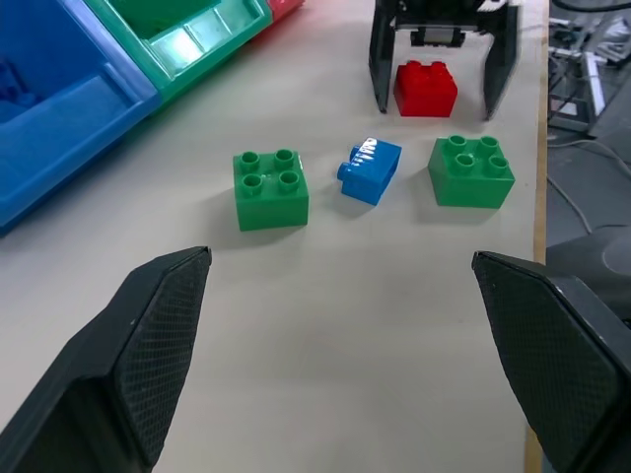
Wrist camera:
The width of the blue block at (367,174) is 0.022 m.
In reality, the red block at (426,91) is 0.039 m wide.
Going straight from the blue block at (367,174) to the red block at (426,91) covers 0.085 m.
